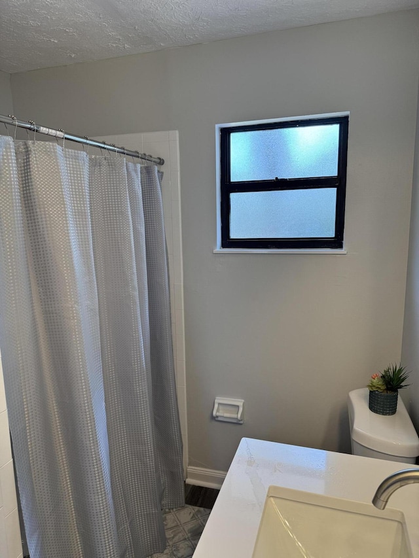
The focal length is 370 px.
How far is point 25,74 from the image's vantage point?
225 centimetres

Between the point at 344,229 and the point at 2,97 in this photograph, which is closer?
the point at 344,229

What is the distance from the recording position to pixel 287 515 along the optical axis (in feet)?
3.55

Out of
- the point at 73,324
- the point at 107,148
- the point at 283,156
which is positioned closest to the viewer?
the point at 73,324

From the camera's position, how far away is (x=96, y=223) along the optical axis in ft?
5.26

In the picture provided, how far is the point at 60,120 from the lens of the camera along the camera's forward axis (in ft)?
7.32

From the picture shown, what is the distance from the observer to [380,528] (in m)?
1.02

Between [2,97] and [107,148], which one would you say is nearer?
[107,148]

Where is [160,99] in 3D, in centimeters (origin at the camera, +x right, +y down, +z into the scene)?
(-27, -100, 204)

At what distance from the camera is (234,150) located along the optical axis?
2064 mm

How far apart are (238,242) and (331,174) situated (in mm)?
601

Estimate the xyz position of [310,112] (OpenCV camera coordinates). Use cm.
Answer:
(50, -83, 182)

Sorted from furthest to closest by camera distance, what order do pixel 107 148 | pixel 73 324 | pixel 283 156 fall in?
pixel 283 156 > pixel 107 148 > pixel 73 324

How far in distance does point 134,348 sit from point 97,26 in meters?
1.51

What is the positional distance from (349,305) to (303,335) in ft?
0.95

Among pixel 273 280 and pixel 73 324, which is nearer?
pixel 73 324

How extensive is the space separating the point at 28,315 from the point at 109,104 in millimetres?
1417

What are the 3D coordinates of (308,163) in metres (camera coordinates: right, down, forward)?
(0.52, -0.61, 1.95)

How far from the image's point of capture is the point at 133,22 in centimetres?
169

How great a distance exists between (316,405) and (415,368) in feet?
2.00

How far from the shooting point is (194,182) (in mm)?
2059

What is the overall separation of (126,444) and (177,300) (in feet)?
2.69

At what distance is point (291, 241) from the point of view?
6.57 ft
